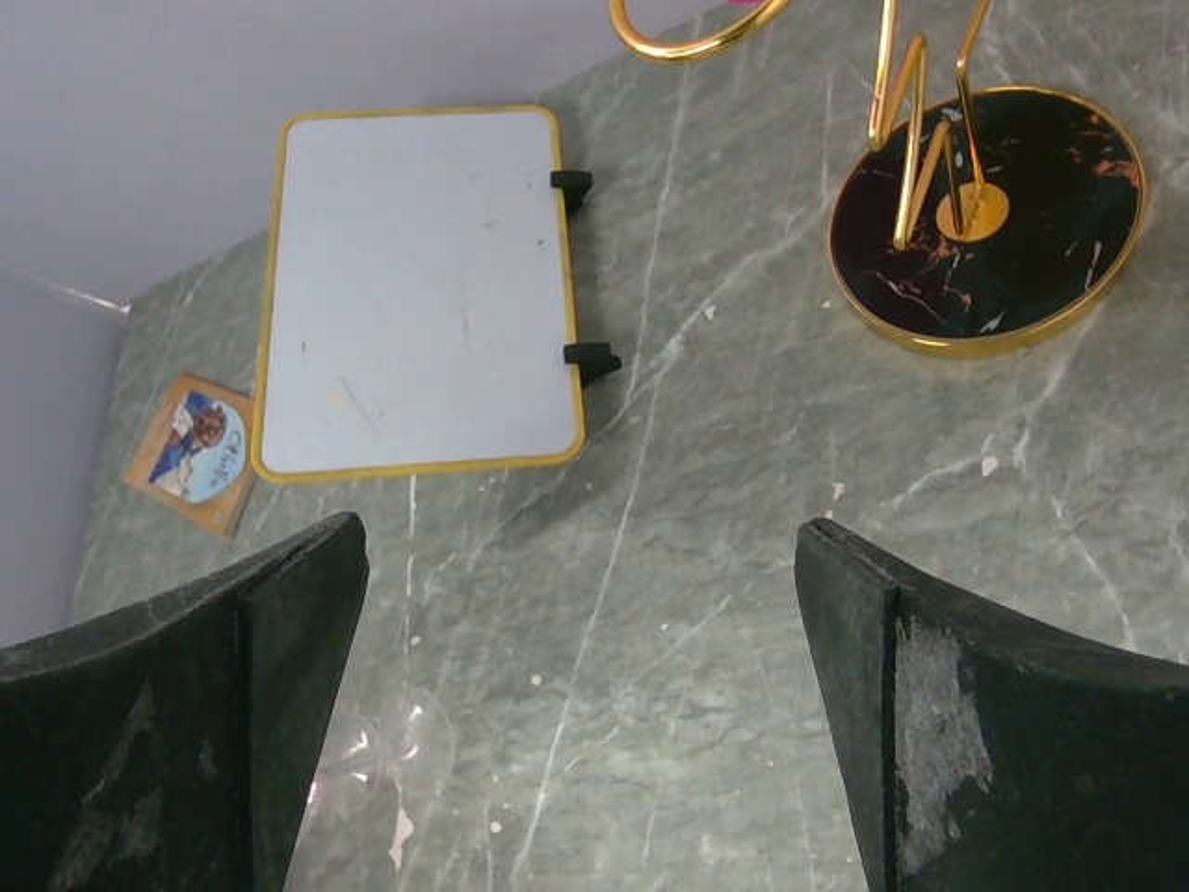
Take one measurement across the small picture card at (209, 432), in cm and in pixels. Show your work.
Physical size: about 12.8 cm
Endpoints: (176, 508), (228, 391)
Size in pixels = sqrt((228 - 176)^2 + (508 - 391)^2) = 128 px
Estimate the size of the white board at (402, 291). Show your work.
Physical size: about 21.1 cm
Endpoints: (263, 301), (569, 281)
Size in pixels = sqrt((569 - 263)^2 + (301 - 281)^2) = 307 px
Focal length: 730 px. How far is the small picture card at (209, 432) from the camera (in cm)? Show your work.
Depth = focal length * physical size / size in pixels = 730 * 12.8 / 128 = 73.0 cm
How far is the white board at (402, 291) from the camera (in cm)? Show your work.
Depth = focal length * physical size / size in pixels = 730 * 21.1 / 307 = 50.2 cm
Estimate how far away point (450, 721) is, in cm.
50.1
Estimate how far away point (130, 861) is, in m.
0.077
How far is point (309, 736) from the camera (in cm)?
12.0
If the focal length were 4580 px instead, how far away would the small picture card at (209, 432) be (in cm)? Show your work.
Depth = focal length * physical size / size in pixels = 4580 * 12.8 / 128 = 458.0 cm
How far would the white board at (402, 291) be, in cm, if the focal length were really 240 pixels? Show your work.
Depth = focal length * physical size / size in pixels = 240 * 21.1 / 307 = 16.5 cm
